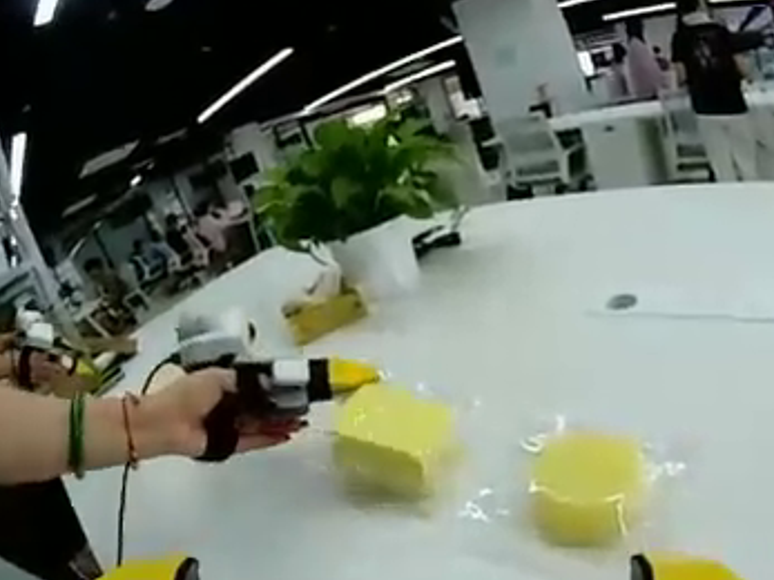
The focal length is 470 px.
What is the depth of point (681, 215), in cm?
74.0
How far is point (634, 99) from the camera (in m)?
4.080
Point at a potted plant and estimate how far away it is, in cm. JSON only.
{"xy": [344, 195], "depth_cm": 66.9}
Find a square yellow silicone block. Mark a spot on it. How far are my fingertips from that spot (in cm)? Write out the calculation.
Where the fingertips would meet: pixel (453, 547), depth ≈ 12.8 cm
Square yellow silicone block: pixel (393, 447), depth ≈ 37.2 cm
Ahead = object depth − fingertip depth = 37.2 − 12.8 = 24.4 cm
Right of the fingertips ≈ -2.8 cm
Down from the fingertips ≈ 1.8 cm
Total distance = √(ahead² + right² + down²) = √(24.4² + (-2.8)² + 1.8²) = 24.6 cm
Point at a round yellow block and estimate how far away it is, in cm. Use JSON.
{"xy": [592, 476], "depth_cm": 28.9}
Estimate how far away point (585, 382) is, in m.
0.440
